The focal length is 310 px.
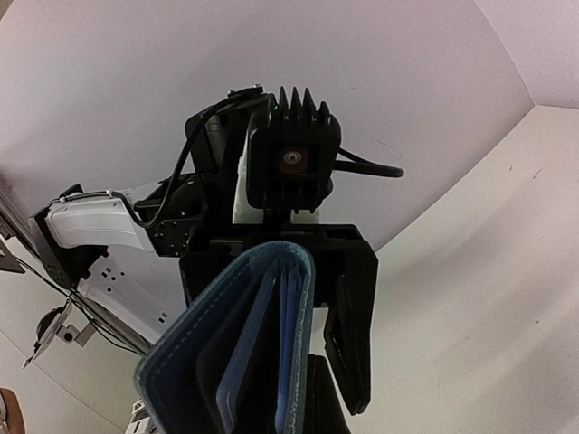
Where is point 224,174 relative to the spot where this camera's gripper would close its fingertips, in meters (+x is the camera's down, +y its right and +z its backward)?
(-0.084, -0.043, -0.134)

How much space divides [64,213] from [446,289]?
503mm

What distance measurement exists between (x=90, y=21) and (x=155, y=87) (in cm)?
20.9

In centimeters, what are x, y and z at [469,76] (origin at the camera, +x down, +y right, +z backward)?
(-27.9, 36.8, -49.6)

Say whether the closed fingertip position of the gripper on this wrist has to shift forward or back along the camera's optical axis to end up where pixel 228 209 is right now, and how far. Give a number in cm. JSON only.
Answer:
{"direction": "forward", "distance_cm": 15.4}

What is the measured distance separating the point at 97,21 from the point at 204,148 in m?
0.485

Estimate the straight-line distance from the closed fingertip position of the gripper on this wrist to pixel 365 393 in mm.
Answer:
49

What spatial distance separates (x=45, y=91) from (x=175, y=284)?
496mm

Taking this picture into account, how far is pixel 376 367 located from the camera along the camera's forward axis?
1.221 ft

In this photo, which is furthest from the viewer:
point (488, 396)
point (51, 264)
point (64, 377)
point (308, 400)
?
point (64, 377)

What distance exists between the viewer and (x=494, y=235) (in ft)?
1.242

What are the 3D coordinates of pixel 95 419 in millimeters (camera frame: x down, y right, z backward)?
(1154, -1069, -1288)

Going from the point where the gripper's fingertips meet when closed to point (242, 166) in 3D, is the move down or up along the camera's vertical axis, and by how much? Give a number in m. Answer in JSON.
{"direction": "up", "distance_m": 0.079}

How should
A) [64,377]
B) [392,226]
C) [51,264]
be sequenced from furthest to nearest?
1. [64,377]
2. [392,226]
3. [51,264]

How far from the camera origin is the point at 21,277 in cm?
97.0

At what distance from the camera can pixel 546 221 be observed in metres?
0.312

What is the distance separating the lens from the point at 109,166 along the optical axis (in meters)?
0.534

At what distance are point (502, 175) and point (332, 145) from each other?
0.487m

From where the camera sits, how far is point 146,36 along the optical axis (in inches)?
18.02

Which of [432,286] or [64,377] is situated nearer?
[432,286]

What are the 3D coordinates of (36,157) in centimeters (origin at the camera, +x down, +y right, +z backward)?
(-12.9, -53.2, -51.7)

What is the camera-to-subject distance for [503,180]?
1.442 ft

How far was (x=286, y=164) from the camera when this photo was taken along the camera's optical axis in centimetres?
13.0

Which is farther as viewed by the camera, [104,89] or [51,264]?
[104,89]

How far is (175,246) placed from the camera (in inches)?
10.32

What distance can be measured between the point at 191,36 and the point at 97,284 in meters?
0.431

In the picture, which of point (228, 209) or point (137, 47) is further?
point (137, 47)
